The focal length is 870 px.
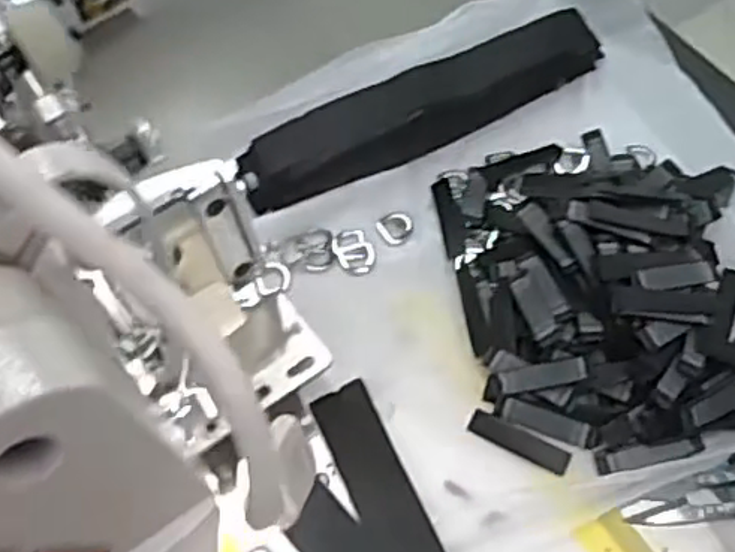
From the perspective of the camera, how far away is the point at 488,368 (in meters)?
0.428

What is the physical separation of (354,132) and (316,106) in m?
0.025

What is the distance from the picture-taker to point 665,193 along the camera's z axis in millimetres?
451

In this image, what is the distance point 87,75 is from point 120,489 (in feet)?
1.470

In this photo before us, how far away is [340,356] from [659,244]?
170 millimetres

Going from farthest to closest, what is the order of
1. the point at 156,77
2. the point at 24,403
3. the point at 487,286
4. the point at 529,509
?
the point at 156,77 → the point at 487,286 → the point at 529,509 → the point at 24,403

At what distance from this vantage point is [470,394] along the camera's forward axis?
42.5 cm

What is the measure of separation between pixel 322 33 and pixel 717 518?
439mm

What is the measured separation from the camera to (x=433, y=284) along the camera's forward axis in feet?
1.528

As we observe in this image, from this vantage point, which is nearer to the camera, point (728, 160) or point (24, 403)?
point (24, 403)

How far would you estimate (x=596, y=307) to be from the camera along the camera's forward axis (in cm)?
41.2

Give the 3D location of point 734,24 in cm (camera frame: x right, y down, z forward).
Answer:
(29.0, -19.7, 69.5)

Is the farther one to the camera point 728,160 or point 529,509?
point 728,160

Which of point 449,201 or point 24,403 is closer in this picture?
point 24,403

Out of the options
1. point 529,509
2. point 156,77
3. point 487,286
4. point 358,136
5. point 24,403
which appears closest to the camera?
point 24,403

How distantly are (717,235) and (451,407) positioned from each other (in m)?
0.178

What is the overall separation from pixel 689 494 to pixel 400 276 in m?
0.185

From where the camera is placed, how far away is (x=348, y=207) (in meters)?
0.493

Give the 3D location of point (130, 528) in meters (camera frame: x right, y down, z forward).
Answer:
(-0.059, 0.063, 0.215)

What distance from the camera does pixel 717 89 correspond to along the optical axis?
1.698 feet

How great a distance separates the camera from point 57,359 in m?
0.183

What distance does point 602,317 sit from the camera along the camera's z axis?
410 millimetres

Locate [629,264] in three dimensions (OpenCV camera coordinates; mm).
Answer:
(127, -6, 417)
